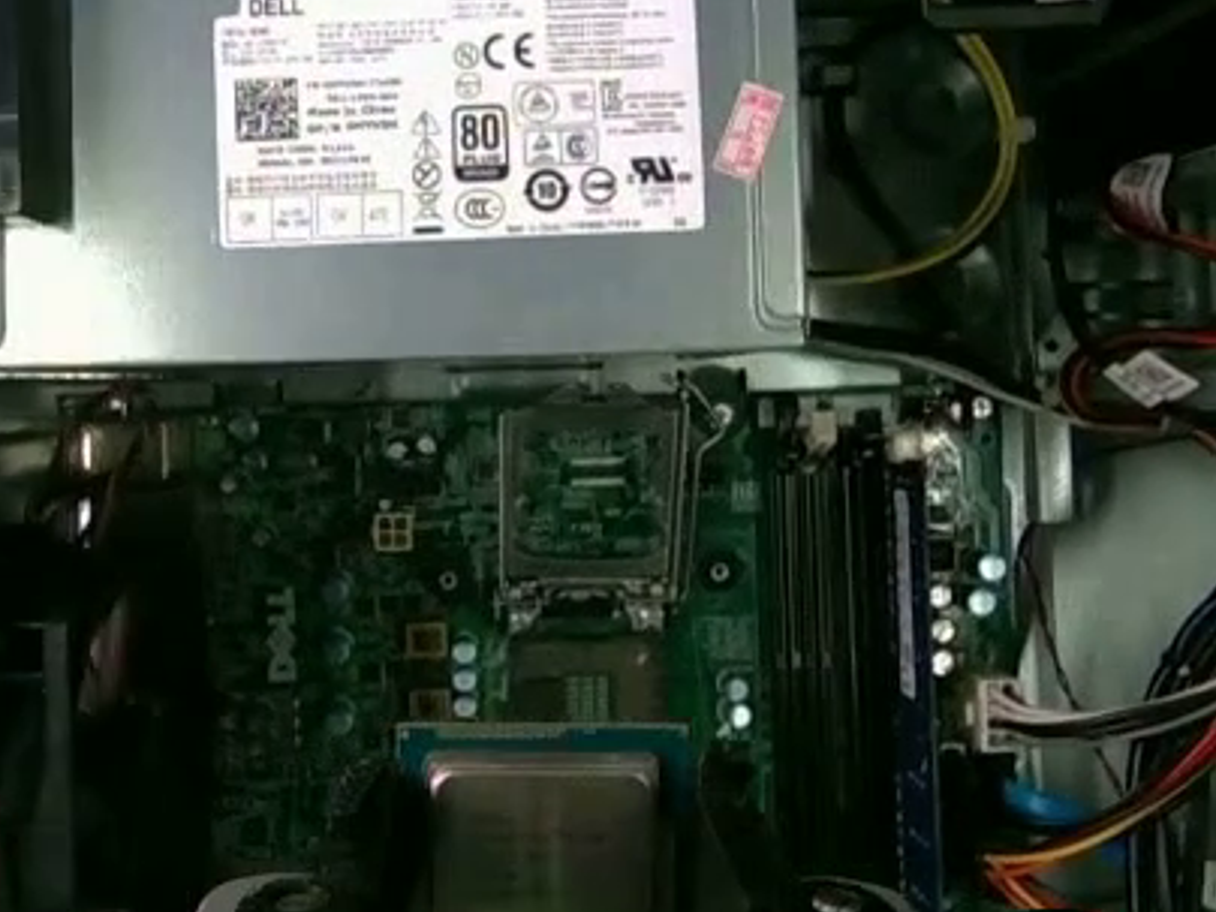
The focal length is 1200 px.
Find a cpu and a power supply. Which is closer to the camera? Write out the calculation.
Cpu: pixel (543, 856), depth ≈ 15.1 cm
Power supply: pixel (419, 106), depth ≈ 19.1 cm
Compare the depths: 15.1 < 19.1
Answer: cpu
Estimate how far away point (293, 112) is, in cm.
19.1
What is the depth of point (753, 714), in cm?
32.7
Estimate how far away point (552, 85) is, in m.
0.191
